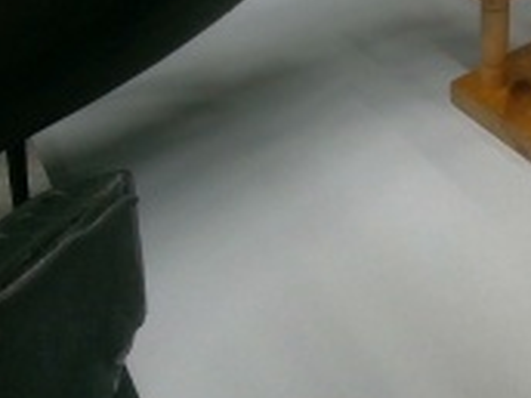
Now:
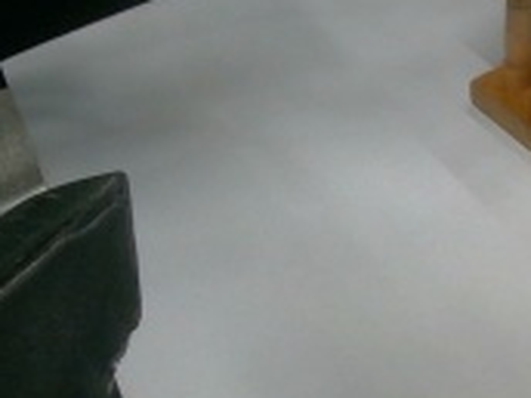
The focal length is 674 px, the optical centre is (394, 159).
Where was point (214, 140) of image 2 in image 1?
[211, 140]
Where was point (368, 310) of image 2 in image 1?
[357, 284]
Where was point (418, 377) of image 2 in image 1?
[403, 342]
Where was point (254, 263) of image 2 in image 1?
[250, 247]
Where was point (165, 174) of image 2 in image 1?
[164, 170]
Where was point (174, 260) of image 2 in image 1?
[174, 246]
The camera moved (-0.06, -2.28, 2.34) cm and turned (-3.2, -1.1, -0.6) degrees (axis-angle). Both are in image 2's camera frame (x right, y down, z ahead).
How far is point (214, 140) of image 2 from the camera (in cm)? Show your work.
In image 1: (211, 140)
Lens distortion: small
With the camera's turn undone = (211, 140) rotated by (3.2, 1.1, 0.6) degrees = (225, 101)
Parallax in y = 101 - 140 = -39 px
Pixels from centre = 101 - 159 = -58 px
Depth = (focal length * move down - pixels from centre * move ahead) / parallax = (674 * (-2.28) - (-58) * 2.34) / (-39) = (-1536.72 - (-135.72)) / (-39) = -1401 / (-39) = 35.9 cm
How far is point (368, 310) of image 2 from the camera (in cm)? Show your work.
In image 1: (357, 284)
Lens distortion: small
With the camera's turn undone = (357, 284) rotated by (3.2, 1.1, 0.6) degrees = (369, 245)
Parallax in y = 245 - 310 = -65 px
Pixels from centre = 245 - 159 = 86 px
Depth = (focal length * move down - pixels from centre * move ahead) / parallax = (674 * (-2.28) - 86 * 2.34) / (-65) = (-1536.72 - 201.24) / (-65) = -1737.96 / (-65) = 26.7 cm
